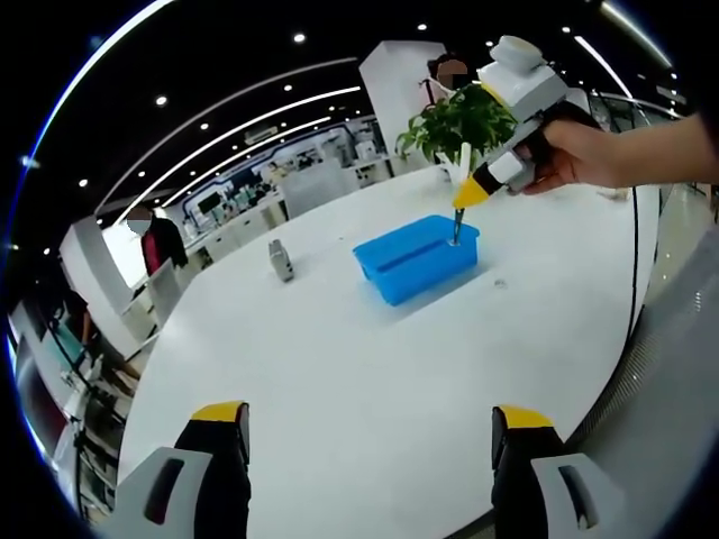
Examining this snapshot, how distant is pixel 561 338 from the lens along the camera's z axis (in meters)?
0.19

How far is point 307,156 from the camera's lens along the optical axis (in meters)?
4.29

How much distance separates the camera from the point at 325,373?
0.27 meters

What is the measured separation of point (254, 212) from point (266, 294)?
90.23 inches

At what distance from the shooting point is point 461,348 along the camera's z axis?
0.772ft

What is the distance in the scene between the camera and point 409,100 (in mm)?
2296

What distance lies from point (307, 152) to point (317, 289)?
16.250ft

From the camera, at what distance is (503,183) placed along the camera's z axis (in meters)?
0.18

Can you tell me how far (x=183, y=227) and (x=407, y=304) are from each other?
615.3 cm

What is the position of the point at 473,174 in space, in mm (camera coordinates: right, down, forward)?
(100, -114, 198)

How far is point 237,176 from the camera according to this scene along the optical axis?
13.437 ft

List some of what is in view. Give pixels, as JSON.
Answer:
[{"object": "container", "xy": [417, 257]}]

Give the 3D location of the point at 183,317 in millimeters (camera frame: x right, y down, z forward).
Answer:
(-594, 84, 570)

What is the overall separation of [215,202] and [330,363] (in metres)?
5.61

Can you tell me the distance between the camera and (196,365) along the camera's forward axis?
35.3 cm

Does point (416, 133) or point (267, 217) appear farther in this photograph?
point (267, 217)

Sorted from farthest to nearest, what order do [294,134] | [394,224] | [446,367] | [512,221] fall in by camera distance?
[294,134]
[394,224]
[512,221]
[446,367]

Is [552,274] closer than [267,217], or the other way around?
[552,274]
